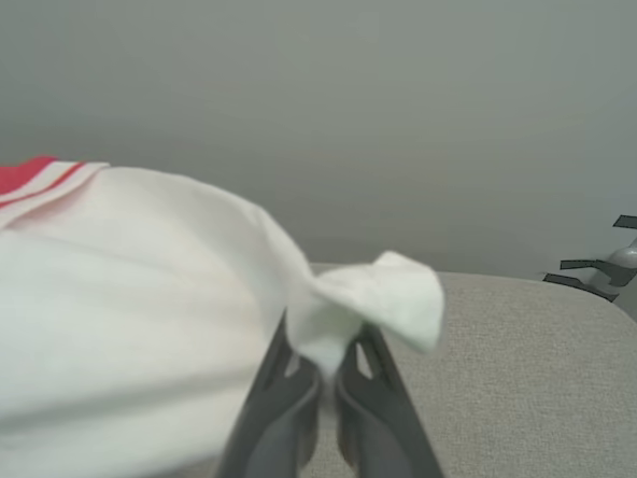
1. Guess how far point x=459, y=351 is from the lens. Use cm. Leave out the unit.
38.7
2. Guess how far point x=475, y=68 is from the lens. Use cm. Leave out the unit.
47.8
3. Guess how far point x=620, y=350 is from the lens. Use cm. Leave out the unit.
41.9
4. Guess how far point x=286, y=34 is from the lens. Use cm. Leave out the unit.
45.2
